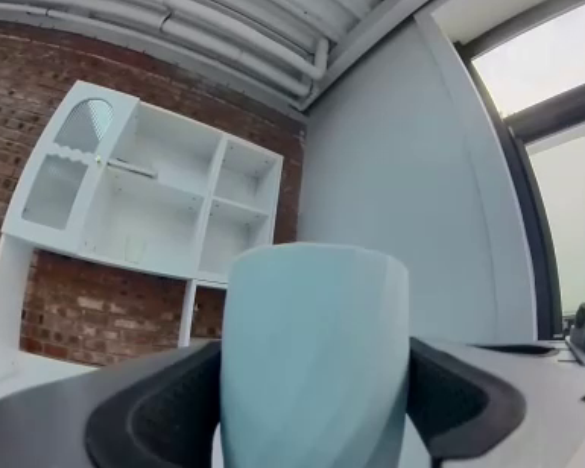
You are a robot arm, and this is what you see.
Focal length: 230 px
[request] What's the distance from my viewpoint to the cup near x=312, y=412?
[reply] About 2.0 inches.
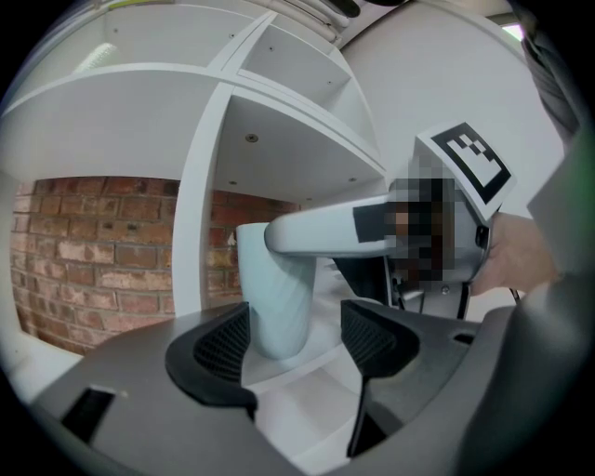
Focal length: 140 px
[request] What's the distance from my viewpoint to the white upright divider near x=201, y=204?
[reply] About 2.8 inches.
